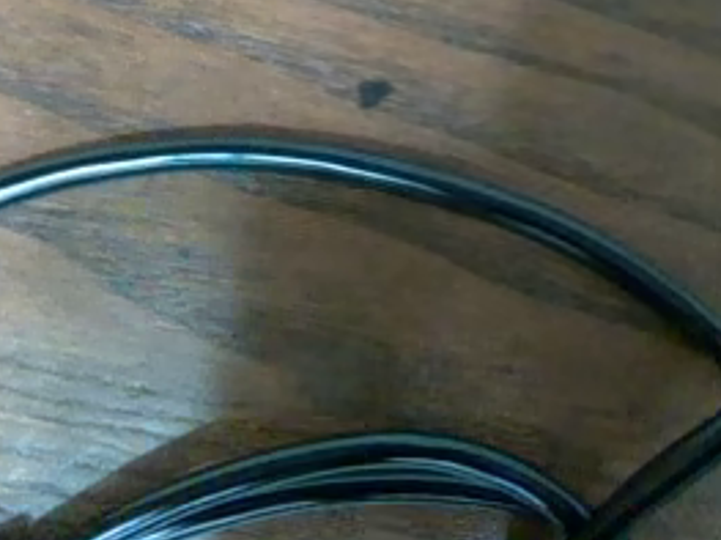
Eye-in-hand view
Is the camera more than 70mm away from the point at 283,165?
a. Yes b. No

a. Yes

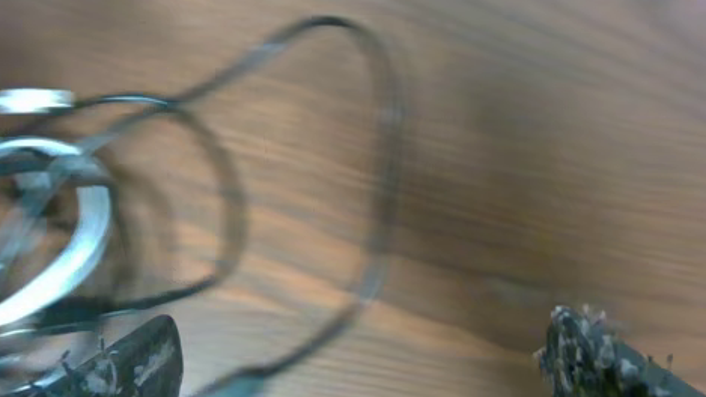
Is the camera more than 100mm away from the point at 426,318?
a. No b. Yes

b. Yes

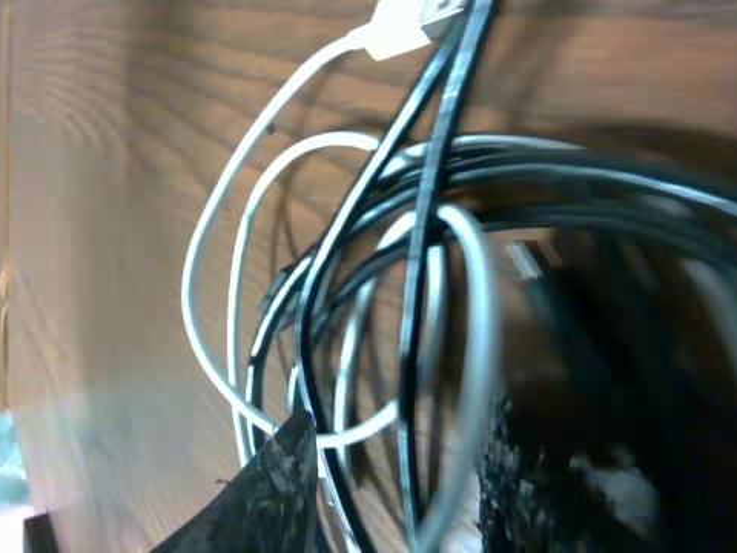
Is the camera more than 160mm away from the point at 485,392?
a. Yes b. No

b. No

